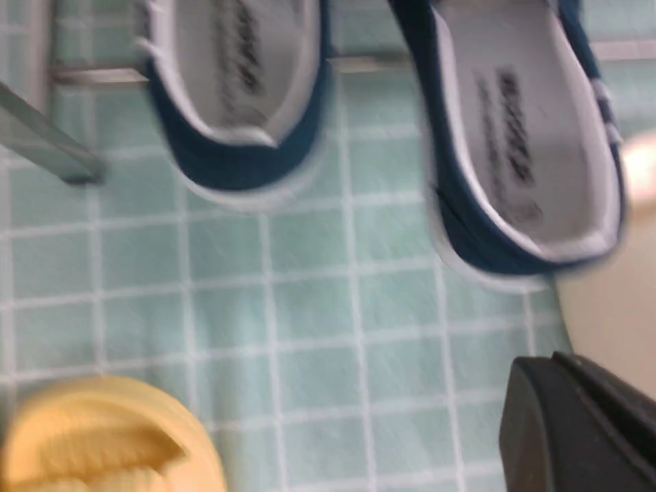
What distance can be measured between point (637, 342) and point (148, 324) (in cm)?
23.7

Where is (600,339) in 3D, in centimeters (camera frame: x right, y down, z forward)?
(13.0, 4.5, 29.9)

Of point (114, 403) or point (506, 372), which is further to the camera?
point (506, 372)

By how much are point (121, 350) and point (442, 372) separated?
6.70 inches

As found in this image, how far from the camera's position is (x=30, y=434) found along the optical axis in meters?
0.29

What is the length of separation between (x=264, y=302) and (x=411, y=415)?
98mm

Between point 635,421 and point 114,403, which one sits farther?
point 114,403

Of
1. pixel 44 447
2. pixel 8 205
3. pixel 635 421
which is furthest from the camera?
pixel 8 205

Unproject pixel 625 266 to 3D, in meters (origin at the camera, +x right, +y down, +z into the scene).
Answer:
(0.137, 0.010, 0.290)

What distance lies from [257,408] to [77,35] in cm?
22.5

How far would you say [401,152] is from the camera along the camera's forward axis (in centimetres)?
34.1

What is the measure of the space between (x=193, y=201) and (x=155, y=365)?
0.09 metres

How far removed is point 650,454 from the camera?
83 millimetres

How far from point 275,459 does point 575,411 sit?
0.819 ft

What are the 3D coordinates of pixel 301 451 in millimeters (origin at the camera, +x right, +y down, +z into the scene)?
(-14, 108, 323)

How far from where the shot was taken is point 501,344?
33.5cm

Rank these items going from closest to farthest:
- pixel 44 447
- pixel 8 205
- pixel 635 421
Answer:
pixel 635 421, pixel 44 447, pixel 8 205

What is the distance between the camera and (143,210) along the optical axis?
1.080 ft

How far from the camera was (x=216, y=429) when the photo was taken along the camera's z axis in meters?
0.32

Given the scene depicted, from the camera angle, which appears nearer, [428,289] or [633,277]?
[633,277]

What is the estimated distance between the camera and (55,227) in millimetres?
326

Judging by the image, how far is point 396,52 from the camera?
34.7 cm

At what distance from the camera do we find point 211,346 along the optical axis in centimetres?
32.4
